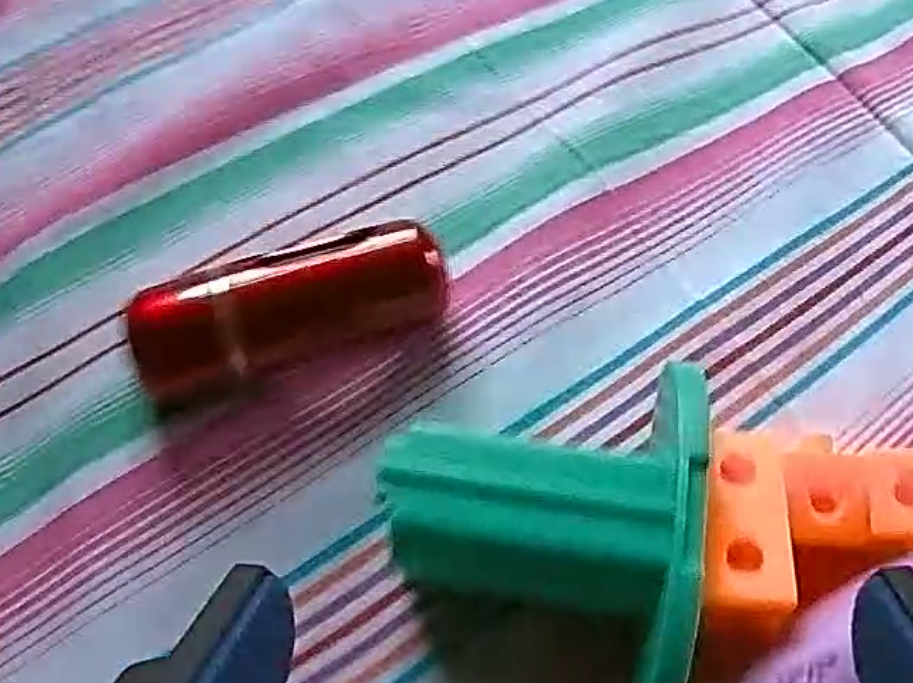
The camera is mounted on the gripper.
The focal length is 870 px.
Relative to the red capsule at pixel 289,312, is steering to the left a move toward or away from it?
toward
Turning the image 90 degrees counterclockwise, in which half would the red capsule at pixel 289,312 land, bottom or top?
bottom
